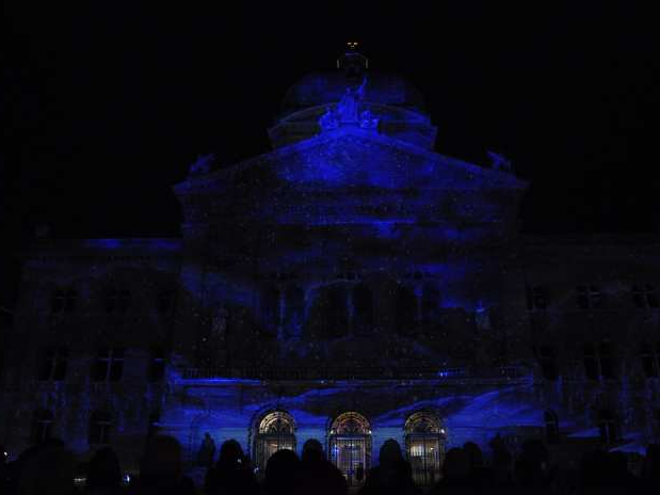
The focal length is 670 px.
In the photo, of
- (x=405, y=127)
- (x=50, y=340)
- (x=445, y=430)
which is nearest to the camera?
(x=445, y=430)

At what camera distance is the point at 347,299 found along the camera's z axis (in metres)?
30.1

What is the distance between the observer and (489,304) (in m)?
29.2

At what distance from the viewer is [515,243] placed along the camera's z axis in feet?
99.3

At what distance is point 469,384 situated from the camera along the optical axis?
27.1 meters

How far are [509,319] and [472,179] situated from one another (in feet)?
22.2

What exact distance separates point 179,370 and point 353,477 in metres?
8.43

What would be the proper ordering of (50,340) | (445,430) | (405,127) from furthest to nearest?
1. (405,127)
2. (50,340)
3. (445,430)

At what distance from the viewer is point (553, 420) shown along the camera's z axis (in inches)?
1163

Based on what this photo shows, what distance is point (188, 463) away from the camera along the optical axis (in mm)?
26663

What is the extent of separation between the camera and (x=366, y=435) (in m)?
27.4

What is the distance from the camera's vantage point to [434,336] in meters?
29.1

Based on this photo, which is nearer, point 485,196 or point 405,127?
point 485,196

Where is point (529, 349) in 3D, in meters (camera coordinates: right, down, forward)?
(8.44, 4.31, 28.32)

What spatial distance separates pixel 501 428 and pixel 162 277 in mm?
17392

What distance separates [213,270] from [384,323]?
807 cm

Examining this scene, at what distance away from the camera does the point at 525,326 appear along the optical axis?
28.6 meters

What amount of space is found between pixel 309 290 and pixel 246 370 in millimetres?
4599

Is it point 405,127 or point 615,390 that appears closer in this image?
point 615,390

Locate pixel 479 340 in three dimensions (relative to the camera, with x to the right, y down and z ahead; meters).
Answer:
(6.37, 3.98, 28.61)

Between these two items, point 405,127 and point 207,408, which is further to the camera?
point 405,127

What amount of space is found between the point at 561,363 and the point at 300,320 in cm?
1205

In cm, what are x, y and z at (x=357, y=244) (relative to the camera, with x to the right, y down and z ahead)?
(126, -12, 3053)
